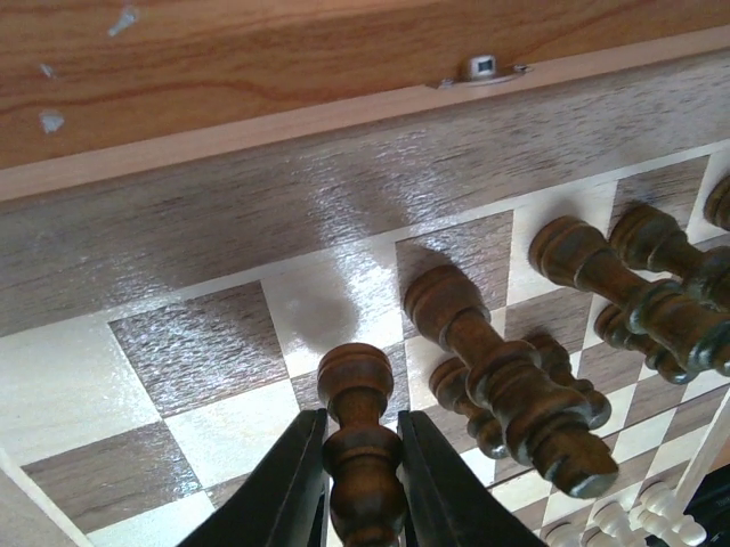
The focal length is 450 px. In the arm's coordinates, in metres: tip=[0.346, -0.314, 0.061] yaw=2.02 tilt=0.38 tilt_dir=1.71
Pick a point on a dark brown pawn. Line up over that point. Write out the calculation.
Dark brown pawn: pixel (356, 376)
Spot straight below the gripper: (333, 369)
Error right in the image ≈ 0.001 m
Error up in the image ≈ 0.011 m
Image right, in the arm's axes = (cos(yaw), sin(yaw)) = (cos(2.02), sin(2.02)) = (-0.434, 0.901)
Image up, in the arm's axes = (-sin(yaw), cos(yaw)) = (-0.901, -0.434)
Move = error right × image right + error up × image up = 0.001 × (-0.434, 0.901) + 0.011 × (-0.901, -0.434) = (-0.010, -0.004) m
New position = tip + move = (0.346, -0.314) + (-0.010, -0.004) = (0.336, -0.318) m
Distance to move = √((-0.010)² + (-0.004)²) = 0.011 m
Lined up already (within 0.02 m)? 0.011 < 0.02, so yes
